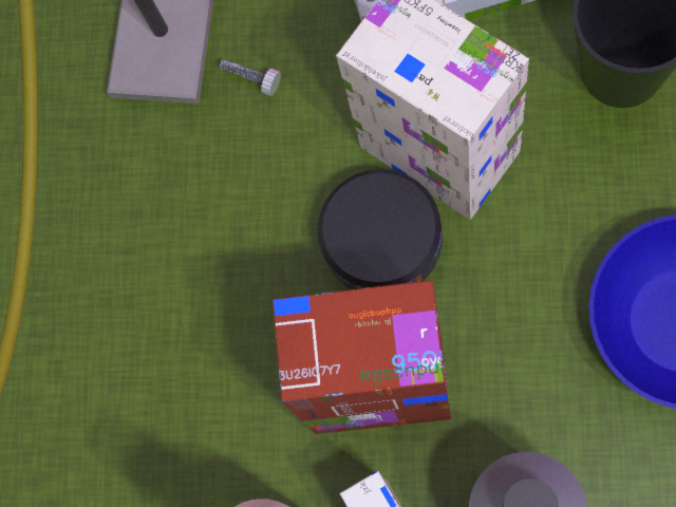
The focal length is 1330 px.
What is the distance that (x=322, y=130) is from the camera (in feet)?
3.158

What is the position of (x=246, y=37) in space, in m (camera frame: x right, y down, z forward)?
(-0.068, -0.160, 0.987)

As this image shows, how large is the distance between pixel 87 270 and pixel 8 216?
0.074m

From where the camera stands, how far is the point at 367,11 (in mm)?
938

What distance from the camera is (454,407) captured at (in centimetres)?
90.4

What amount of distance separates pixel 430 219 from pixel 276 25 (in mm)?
201

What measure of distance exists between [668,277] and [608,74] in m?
0.147

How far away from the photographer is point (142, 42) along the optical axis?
0.978m

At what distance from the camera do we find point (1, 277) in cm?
96.0

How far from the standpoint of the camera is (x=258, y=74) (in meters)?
0.964

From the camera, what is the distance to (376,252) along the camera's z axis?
35.43 inches

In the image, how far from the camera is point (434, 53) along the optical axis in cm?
78.4

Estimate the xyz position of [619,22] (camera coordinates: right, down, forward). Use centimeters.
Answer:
(19.9, -16.3, 93.9)

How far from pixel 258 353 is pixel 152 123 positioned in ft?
0.627

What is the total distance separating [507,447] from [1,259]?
38.6cm

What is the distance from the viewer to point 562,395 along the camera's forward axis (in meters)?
0.898

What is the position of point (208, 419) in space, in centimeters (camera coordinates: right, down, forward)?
(-9.0, 11.5, 91.9)
